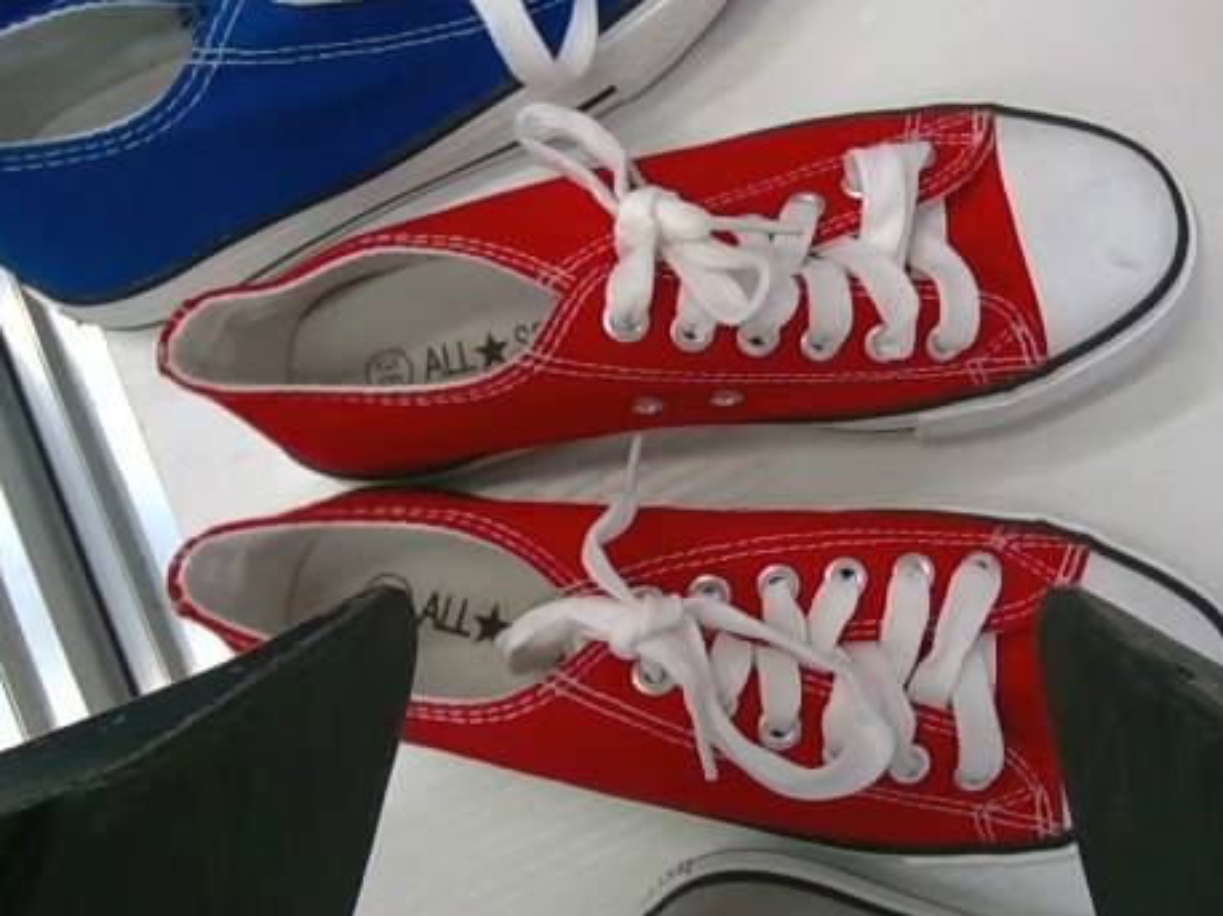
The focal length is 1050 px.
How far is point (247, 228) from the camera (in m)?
0.280
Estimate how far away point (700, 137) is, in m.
0.310
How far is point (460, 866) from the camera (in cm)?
28.3
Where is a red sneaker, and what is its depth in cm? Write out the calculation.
Pixel: (957, 268)
Opposite edges: (179, 314), (1193, 235)
Apparent span = sqrt((1193 - 179)^2 + (314 - 235)^2) = 1017 px
True span ≈ 23.9 cm
Depth = focal length * true span / apparent span = 1050 * 23.9 / 1017 = 24.7 cm
